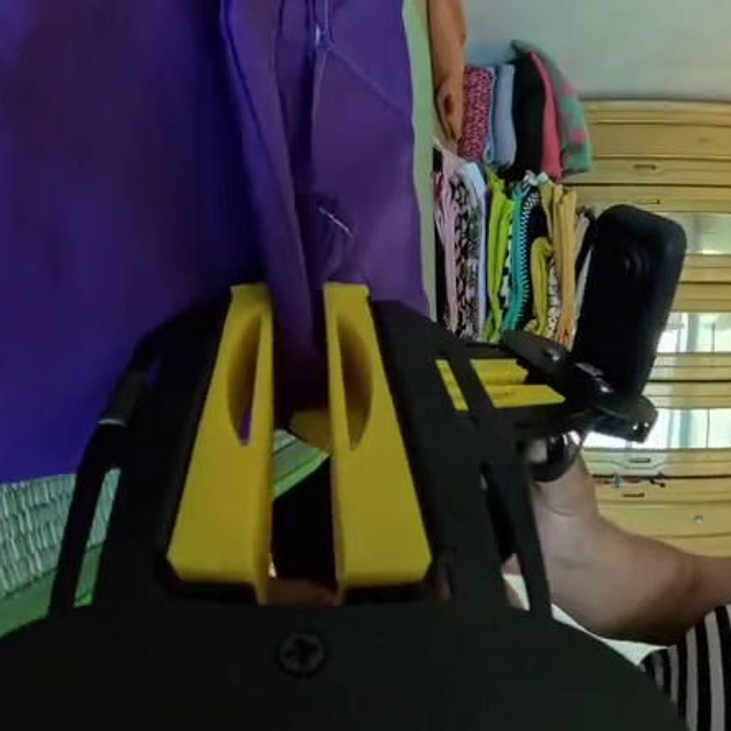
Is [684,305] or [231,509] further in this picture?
[684,305]

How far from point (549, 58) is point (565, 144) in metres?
0.317

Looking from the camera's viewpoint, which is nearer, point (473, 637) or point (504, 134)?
point (473, 637)

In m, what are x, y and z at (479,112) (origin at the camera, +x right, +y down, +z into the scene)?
(0.410, -0.833, 1.384)

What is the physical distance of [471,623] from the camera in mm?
56

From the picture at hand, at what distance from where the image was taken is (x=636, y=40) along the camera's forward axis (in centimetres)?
124.6

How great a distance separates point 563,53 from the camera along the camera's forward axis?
1.400 meters

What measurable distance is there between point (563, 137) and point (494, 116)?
0.825 feet

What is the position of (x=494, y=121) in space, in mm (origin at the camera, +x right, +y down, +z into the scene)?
(462, -809, 1397)

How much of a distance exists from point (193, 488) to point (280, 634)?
0.030m

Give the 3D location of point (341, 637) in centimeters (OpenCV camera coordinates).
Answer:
(-0.2, 3.5, 5.3)

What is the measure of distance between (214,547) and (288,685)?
25 millimetres

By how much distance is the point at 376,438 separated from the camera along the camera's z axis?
0.084 m

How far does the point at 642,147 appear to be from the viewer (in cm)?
164.3

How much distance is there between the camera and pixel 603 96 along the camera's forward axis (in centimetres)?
169.2

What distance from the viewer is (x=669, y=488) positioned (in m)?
1.795

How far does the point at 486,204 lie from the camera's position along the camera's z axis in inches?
38.01

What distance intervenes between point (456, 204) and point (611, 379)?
84.6 cm

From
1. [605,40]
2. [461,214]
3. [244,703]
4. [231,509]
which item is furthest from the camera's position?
[605,40]

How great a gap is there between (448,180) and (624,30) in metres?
1.061

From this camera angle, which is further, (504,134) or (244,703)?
(504,134)

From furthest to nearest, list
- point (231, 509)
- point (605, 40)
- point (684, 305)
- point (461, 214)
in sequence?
1. point (684, 305)
2. point (605, 40)
3. point (461, 214)
4. point (231, 509)

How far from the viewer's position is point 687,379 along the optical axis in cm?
174.2
